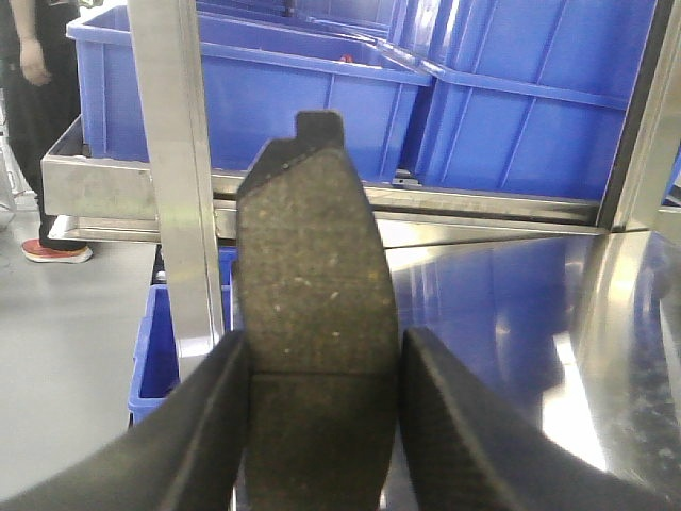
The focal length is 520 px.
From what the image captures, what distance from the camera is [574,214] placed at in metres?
0.80

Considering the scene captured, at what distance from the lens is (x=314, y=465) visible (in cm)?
11.6

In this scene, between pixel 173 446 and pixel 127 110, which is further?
pixel 127 110

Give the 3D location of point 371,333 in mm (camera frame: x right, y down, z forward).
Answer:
(9, 21, 110)

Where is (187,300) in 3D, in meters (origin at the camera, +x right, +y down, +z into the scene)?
(-0.176, 0.085, 0.660)

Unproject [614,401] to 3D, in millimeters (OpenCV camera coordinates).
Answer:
(245, 144, 451)

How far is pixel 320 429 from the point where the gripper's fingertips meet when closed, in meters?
0.01

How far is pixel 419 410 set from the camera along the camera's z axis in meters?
0.10

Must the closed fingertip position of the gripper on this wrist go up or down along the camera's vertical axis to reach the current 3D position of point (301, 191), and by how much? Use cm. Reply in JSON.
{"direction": "up", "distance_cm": 3.9}

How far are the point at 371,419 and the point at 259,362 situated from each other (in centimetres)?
2.7

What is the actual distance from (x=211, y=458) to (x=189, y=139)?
20.99 inches

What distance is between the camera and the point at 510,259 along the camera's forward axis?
0.68 m

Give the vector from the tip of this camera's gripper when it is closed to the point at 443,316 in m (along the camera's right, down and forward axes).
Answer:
(0.122, 0.059, 0.437)

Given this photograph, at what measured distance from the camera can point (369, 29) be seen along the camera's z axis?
1.34m

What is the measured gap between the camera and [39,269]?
212.4 centimetres

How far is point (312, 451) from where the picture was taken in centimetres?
11.5

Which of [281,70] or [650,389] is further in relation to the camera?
[281,70]

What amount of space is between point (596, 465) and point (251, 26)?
0.84 m

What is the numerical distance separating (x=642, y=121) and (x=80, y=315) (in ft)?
5.89

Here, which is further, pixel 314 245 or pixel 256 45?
pixel 256 45

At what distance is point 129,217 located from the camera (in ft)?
2.13

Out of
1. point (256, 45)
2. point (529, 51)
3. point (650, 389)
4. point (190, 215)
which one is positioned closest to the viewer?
point (650, 389)

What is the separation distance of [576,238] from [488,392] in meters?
0.73

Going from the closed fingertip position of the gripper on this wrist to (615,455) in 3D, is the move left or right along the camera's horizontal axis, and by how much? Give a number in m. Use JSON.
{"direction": "right", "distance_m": 0.218}

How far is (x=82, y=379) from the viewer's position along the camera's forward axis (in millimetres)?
1592

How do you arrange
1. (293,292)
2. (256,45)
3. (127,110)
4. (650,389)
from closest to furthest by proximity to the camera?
1. (293,292)
2. (650,389)
3. (127,110)
4. (256,45)

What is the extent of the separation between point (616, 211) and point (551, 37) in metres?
0.26
